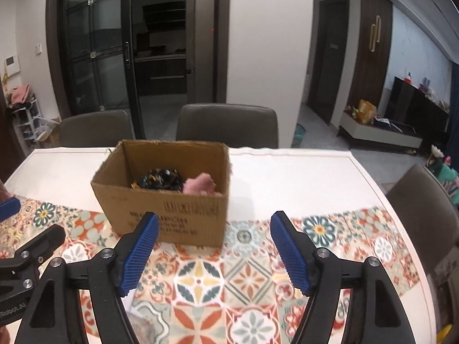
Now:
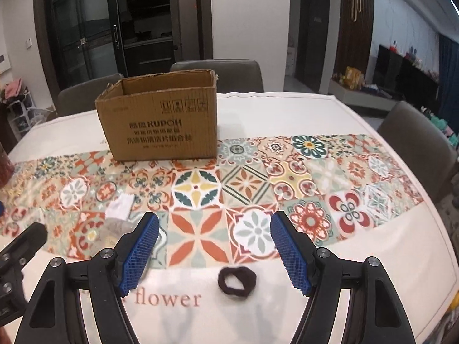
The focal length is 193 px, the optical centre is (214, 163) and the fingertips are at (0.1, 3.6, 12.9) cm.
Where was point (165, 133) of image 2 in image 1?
[169, 226]
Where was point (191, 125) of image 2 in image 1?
[198, 224]
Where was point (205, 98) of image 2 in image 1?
[215, 205]
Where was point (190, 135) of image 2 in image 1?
[196, 231]
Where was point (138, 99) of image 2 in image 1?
[139, 195]
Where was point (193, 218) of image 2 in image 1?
[194, 314]
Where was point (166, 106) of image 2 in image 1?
[171, 206]
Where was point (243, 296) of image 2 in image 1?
out of view
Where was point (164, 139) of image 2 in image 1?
[168, 230]
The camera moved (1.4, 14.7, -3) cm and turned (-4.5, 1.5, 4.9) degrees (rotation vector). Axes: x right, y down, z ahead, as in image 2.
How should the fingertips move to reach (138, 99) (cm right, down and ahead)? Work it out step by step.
In image 1: (139, 195)
Lens distortion: too large to triangulate
Estimated depth: about 30.3 cm
Right of the camera: about -13.1 cm
Down from the camera: about -11.0 cm
Offset = (right, down, depth) - fingertips = (-13.1, -11.0, 30.3) - (0.1, 3.6, 12.9) = (-13.2, -14.6, 17.4) cm
Is that point where the fingertips would close? no
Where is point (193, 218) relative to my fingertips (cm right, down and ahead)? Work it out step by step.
In image 1: (194, 314)
Lens distortion: too large to triangulate
Estimated depth: about 29.5 cm
Right of the camera: about -3.3 cm
Down from the camera: about 8.7 cm
Offset = (right, down, depth) - fingertips = (-3.3, 8.7, 29.5) - (0.1, 3.6, 12.9) = (-3.4, 5.1, 16.6) cm
Is that point where the fingertips would close? no
